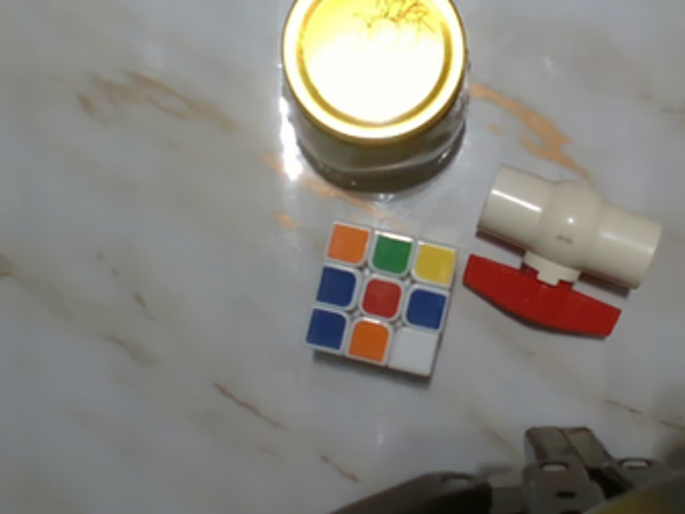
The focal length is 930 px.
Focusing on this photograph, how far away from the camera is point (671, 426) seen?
0.43m

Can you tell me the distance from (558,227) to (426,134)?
7.6 centimetres

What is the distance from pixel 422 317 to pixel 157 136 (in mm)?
159

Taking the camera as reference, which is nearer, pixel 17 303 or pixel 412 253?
pixel 412 253

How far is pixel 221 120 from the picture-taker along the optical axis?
1.458 ft

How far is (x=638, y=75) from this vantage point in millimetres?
434

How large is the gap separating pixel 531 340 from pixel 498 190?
0.08 metres

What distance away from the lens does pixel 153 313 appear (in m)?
0.44

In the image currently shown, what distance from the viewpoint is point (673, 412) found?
0.43 m

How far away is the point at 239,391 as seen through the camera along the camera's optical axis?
1.443ft

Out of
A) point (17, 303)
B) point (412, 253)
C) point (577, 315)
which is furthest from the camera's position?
point (17, 303)

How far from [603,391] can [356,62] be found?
19.6 centimetres

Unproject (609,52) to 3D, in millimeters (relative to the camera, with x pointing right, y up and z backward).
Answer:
(127, 98, -435)

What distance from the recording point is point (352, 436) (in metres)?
0.44

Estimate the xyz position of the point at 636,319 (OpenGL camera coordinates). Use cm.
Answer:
(13.8, -3.0, -43.1)

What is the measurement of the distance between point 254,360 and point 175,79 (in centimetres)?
13.8

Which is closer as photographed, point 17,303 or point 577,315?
point 577,315

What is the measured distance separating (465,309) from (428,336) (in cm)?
5.9

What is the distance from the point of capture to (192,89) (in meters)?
0.45

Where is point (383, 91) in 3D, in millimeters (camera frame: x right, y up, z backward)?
(16, 63, -354)

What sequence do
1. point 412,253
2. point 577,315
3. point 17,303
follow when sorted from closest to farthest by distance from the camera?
1. point 412,253
2. point 577,315
3. point 17,303

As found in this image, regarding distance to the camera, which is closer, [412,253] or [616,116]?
[412,253]

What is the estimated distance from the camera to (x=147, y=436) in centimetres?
44.2
